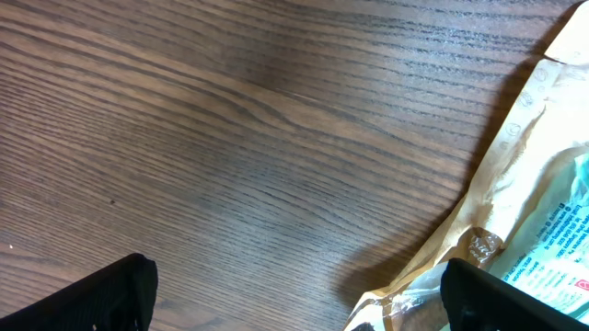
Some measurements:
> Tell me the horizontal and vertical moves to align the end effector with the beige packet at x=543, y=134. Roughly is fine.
right 4 in; up 1 in
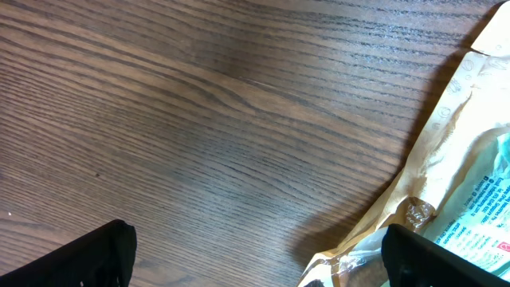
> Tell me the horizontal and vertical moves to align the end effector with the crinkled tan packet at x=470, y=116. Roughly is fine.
right 5 in; up 1 in
